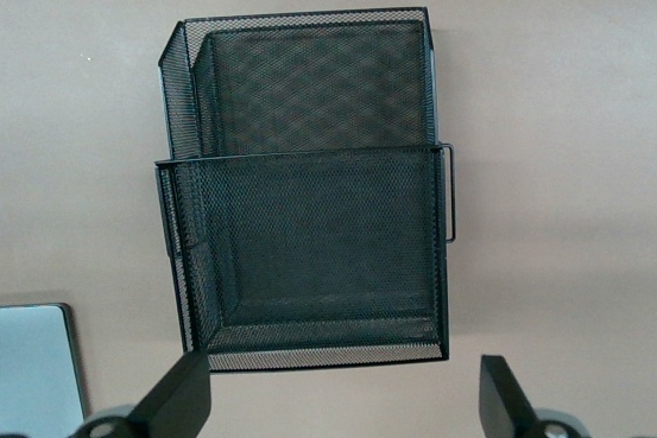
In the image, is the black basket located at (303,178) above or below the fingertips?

above

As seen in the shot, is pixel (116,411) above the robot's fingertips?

nope

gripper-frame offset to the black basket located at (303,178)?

7.5 centimetres left, 3.9 centimetres up, 38.5 centimetres forward

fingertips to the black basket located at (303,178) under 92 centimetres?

yep

